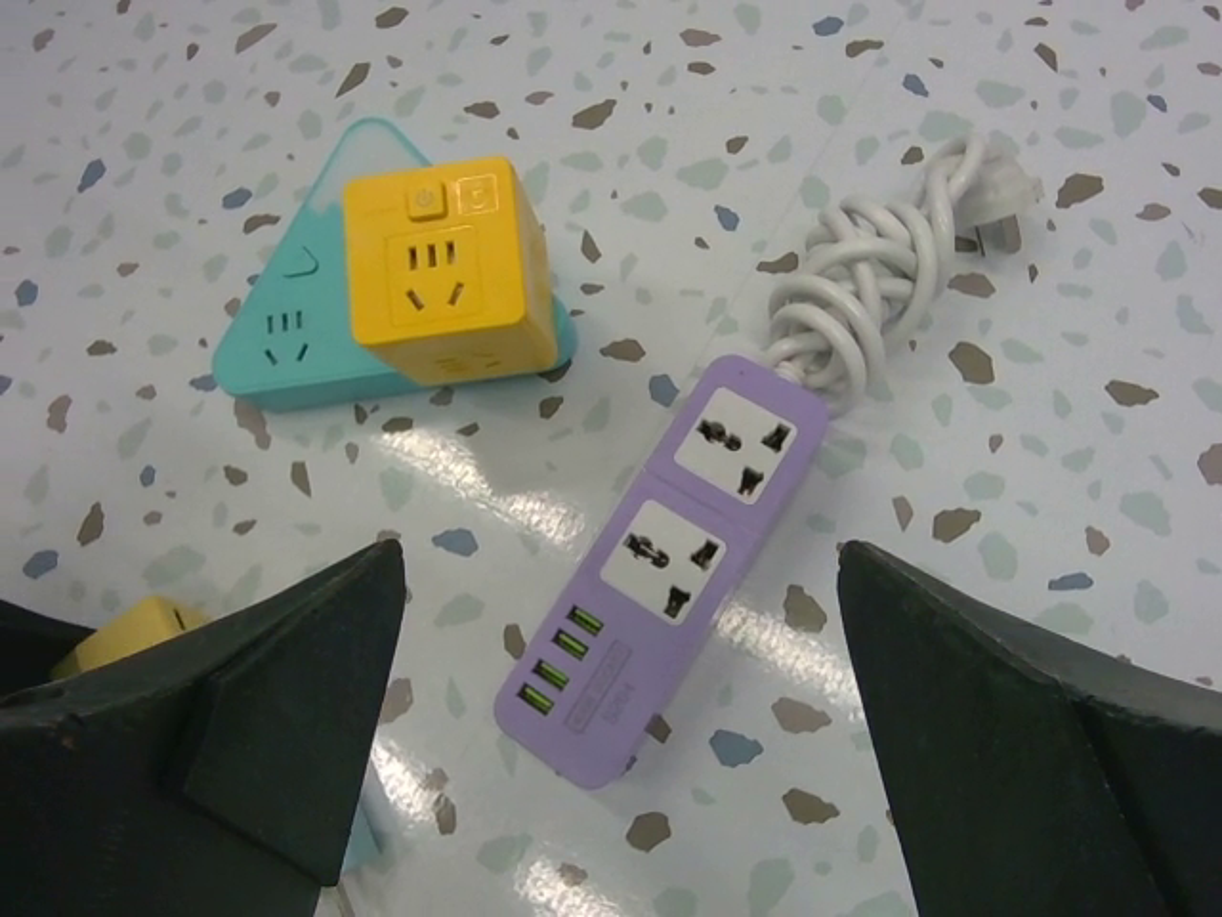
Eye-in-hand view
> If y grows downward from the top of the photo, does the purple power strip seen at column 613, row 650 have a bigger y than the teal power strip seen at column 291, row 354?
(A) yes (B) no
A
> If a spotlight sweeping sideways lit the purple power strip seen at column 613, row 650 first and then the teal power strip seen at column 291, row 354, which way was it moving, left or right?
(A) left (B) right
A
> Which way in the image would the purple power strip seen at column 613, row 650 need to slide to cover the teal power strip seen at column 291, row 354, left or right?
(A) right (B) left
B
